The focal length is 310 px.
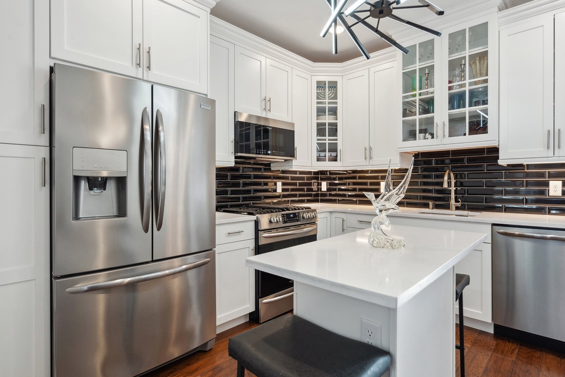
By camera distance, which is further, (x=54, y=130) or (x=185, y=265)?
(x=185, y=265)

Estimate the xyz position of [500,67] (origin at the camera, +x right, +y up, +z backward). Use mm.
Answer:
(1818, 1005, -2561)

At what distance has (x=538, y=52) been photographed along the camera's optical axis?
241 centimetres

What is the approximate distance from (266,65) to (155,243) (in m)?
2.10

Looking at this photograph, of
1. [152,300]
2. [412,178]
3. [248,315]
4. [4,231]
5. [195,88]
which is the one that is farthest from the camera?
[412,178]

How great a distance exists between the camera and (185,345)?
81.9 inches

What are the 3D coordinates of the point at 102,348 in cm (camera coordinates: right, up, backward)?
(-97, -86, -173)

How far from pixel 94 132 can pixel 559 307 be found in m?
3.17

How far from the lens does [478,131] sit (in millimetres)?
2650

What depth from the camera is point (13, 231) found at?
1.56 metres

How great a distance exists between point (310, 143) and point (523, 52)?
6.82 ft

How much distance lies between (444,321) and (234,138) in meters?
2.14

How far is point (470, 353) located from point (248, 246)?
1.80 meters

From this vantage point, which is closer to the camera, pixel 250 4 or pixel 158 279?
pixel 158 279

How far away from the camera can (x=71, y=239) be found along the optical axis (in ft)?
5.38

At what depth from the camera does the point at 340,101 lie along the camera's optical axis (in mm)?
3687

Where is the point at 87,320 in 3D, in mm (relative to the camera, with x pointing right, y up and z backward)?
(-1024, -694, -1683)

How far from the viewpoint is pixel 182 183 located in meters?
2.04

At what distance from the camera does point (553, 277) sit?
2.17 meters

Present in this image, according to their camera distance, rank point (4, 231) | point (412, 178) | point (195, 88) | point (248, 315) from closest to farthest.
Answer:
point (4, 231)
point (195, 88)
point (248, 315)
point (412, 178)

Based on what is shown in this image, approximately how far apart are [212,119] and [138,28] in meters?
0.70

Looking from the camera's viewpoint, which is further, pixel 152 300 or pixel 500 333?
pixel 500 333

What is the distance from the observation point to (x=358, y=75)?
353 centimetres
